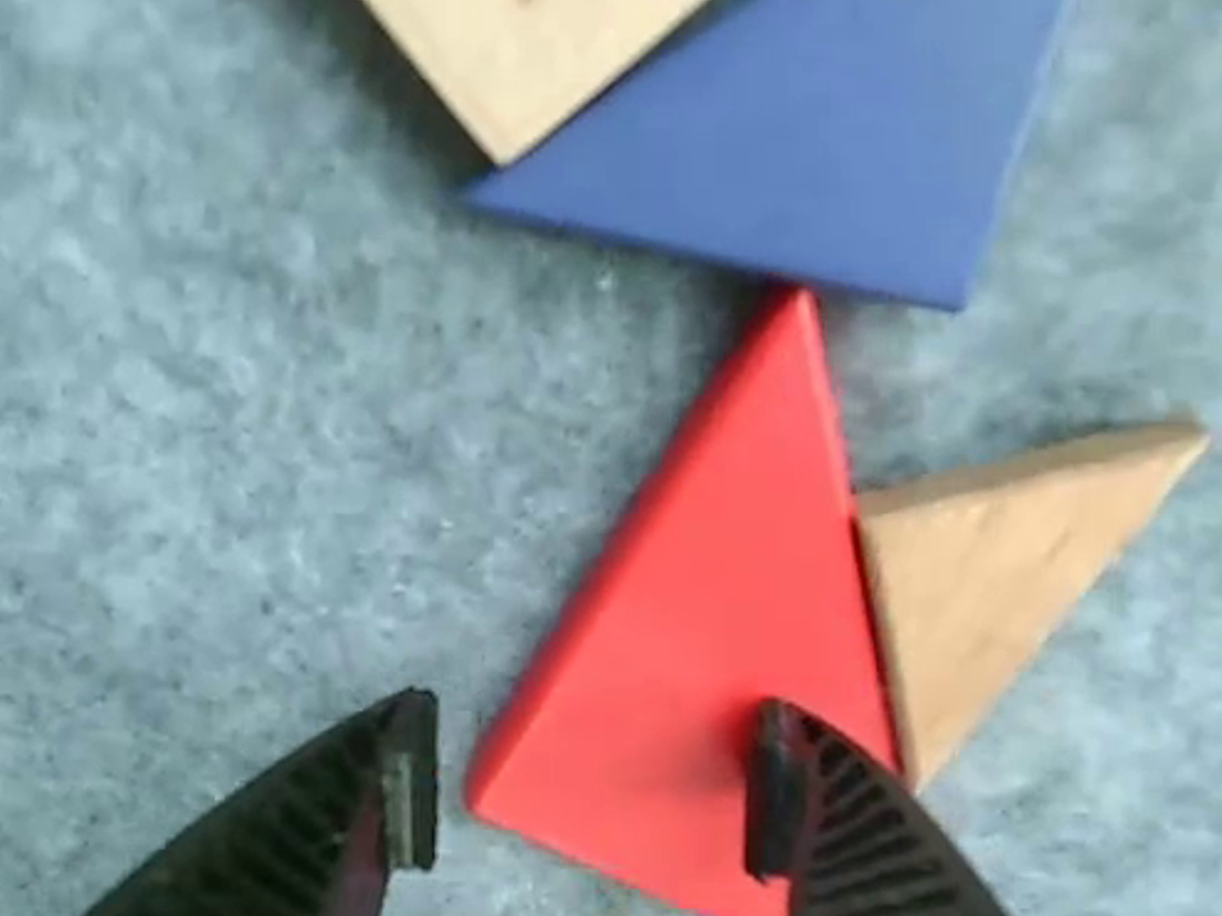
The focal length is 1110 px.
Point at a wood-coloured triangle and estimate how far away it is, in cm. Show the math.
Pixel: (988, 569)
Opposite edges: (907, 481), (1067, 613)
Span in pixels = sqrt((1067 - 907)**2 + (613 - 481)**2) = 207 px
Real span ~ 2.3 cm
Depth = focal length * real span / span in pixels = 1110 * 2.3 / 207 = 12.3 cm
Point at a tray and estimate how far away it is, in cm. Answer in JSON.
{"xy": [519, 48], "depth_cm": 10.0}
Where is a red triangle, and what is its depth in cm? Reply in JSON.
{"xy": [704, 616], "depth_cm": 12.7}
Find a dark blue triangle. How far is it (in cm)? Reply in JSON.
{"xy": [852, 122], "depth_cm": 10.2}
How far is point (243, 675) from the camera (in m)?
0.140
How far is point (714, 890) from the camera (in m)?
0.146
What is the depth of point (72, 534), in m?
0.132
